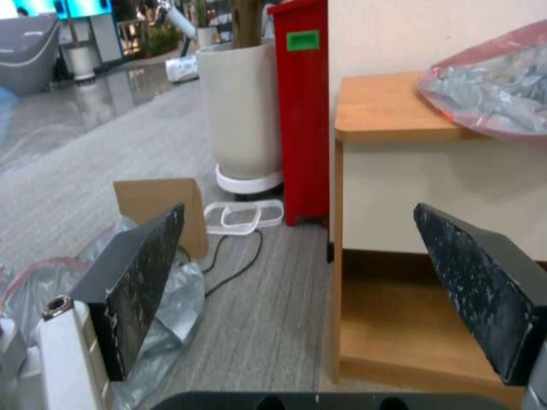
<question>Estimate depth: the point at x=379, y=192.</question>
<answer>42.6 cm</answer>
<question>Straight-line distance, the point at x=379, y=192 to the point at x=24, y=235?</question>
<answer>152.5 cm</answer>
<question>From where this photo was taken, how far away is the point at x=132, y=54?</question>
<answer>576.1 cm</answer>
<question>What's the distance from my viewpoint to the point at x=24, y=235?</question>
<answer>124.5 cm</answer>
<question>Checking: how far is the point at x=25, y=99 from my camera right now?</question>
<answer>419.6 cm</answer>
